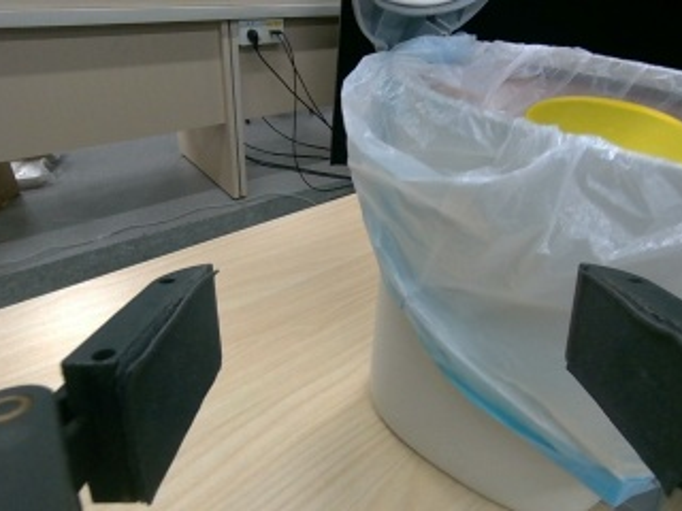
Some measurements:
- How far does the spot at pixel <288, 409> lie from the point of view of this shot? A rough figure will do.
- 0.35m
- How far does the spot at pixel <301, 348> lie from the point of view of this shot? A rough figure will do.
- 0.40m
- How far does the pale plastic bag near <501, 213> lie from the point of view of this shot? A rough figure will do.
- 0.16m
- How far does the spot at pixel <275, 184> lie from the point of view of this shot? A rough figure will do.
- 1.97m
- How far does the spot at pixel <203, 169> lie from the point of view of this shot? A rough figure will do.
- 1.98m
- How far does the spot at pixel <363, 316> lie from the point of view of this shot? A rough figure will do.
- 0.43m
